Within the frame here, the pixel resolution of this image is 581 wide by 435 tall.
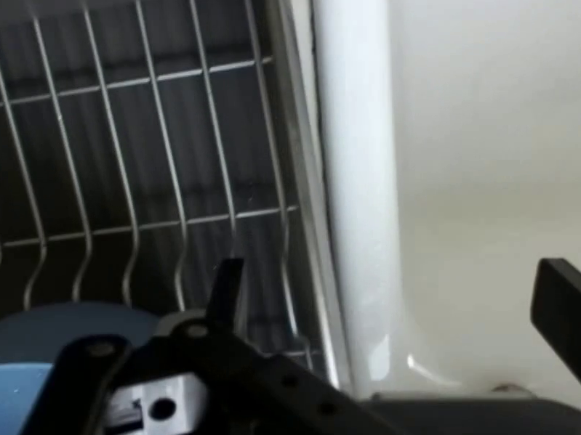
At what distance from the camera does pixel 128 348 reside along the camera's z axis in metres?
0.110

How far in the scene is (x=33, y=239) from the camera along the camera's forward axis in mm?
338

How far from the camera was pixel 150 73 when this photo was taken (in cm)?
30.5

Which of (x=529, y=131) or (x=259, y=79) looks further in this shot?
(x=529, y=131)

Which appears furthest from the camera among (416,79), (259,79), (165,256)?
(416,79)

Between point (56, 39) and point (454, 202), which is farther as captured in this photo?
point (454, 202)

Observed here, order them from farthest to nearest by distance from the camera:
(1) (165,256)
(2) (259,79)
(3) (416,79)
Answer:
(3) (416,79), (1) (165,256), (2) (259,79)

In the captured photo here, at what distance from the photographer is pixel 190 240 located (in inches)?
12.91

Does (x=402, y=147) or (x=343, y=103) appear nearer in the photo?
(x=343, y=103)

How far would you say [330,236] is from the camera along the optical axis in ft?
1.135

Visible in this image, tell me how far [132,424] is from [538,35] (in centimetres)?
49.0

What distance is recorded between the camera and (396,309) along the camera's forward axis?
34.1 cm

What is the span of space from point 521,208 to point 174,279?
1.136 ft

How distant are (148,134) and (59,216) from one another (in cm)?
7.9

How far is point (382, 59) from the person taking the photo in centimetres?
32.0

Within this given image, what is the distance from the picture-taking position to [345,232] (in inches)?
13.24

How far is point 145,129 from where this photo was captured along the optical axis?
1.034 feet

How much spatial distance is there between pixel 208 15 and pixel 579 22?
355 mm

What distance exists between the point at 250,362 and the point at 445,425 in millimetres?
36

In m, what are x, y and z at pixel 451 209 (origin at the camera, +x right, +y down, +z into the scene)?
(0.155, -0.008, 0.516)

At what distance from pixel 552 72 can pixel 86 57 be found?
0.397 metres

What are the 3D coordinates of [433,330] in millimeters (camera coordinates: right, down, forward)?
(143, 114, 535)

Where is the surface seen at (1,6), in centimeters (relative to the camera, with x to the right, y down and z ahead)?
(-15.4, -11.2, 28.4)
